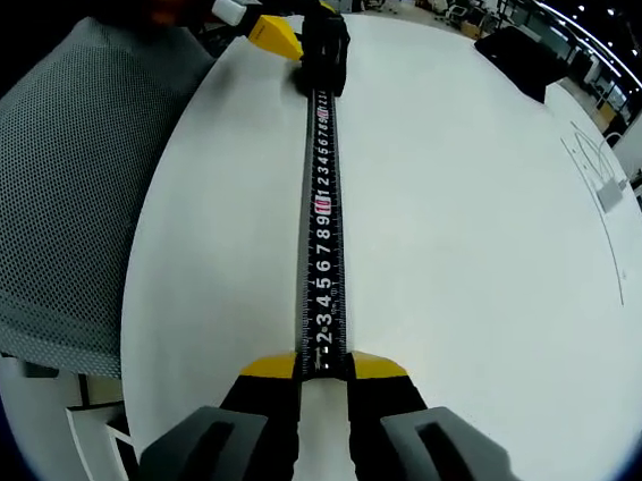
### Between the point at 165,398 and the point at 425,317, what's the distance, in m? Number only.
0.177

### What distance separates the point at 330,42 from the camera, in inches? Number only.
6.5

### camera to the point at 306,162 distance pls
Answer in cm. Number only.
17.6

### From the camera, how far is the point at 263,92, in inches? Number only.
8.8

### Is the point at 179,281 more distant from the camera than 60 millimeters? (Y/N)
Y.

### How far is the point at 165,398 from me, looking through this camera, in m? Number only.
0.108

